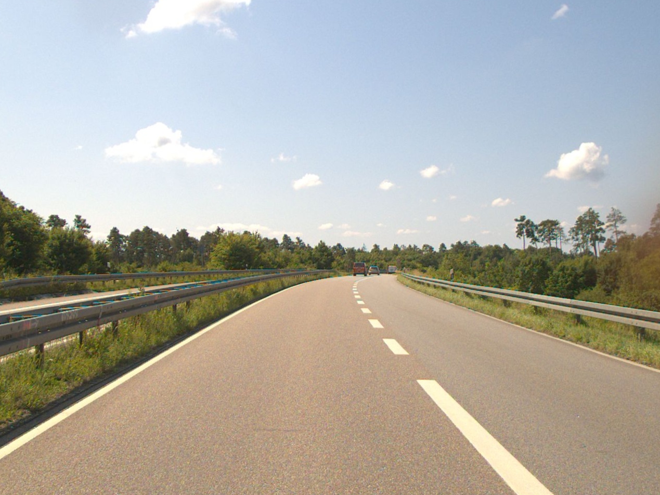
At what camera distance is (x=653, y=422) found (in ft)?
27.8

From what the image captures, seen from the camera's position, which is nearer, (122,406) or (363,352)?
(122,406)

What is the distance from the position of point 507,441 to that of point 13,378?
222 inches

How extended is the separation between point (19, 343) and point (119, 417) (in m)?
1.46

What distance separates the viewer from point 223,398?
945 centimetres

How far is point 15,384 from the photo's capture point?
29.5ft

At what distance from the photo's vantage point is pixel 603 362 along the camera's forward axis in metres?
13.8

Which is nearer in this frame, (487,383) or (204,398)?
(204,398)

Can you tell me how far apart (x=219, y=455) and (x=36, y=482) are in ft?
4.95

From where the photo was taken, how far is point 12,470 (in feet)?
19.8

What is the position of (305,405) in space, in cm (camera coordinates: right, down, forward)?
(-26, 162, 901)

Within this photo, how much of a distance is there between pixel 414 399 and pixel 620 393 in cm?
279

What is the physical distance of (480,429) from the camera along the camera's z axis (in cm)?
791

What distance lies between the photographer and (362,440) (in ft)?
23.9

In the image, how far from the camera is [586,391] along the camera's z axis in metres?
10.5

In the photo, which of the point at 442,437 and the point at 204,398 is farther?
the point at 204,398

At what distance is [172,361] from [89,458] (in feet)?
20.5

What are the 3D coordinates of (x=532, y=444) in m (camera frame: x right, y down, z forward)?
(1.75, 1.62, 7.26)

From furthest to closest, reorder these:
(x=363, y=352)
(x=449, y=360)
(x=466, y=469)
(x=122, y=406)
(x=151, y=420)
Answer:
(x=363, y=352) → (x=449, y=360) → (x=122, y=406) → (x=151, y=420) → (x=466, y=469)

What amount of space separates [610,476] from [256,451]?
2.74m

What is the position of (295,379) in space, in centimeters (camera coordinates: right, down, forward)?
(-45, 165, 1098)

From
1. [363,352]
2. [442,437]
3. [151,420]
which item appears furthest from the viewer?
[363,352]

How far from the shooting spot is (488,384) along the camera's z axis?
10.8 m
